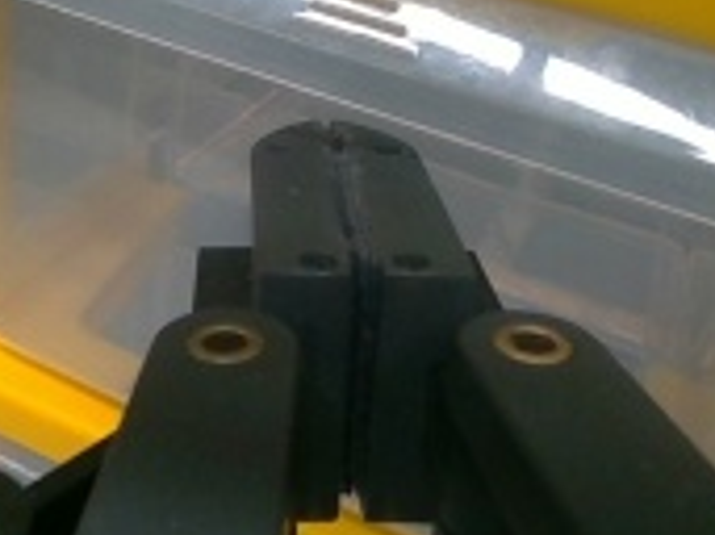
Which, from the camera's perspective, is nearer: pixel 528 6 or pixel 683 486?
pixel 683 486

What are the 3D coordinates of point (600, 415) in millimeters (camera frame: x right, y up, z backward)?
(17, -11, -69)

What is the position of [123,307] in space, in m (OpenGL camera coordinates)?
(-0.035, -0.006, -0.134)

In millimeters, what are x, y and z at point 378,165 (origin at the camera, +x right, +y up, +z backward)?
(2, 12, -106)

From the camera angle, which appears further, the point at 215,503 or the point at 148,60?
the point at 148,60

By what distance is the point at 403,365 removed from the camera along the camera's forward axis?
3.39 inches

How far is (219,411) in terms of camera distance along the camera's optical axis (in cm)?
6.7

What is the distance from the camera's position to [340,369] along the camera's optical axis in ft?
0.282

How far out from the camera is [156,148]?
0.341 ft

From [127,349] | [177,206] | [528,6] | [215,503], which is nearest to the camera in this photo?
[215,503]

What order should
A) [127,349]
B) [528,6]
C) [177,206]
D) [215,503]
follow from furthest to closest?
[127,349] > [177,206] > [528,6] > [215,503]

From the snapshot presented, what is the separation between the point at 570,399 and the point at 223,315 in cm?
2.9

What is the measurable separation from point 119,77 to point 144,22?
0.76 inches

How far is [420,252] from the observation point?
8.6cm

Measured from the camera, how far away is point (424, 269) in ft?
0.277

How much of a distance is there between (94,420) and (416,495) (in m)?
0.071

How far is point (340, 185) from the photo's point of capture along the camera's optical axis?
0.099 meters

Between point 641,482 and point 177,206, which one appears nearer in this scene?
point 641,482

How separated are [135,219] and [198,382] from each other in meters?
0.055

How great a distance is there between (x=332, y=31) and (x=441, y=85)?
1.3cm

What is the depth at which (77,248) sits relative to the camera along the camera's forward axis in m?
0.131

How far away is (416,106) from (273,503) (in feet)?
0.161

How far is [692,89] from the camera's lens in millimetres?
86
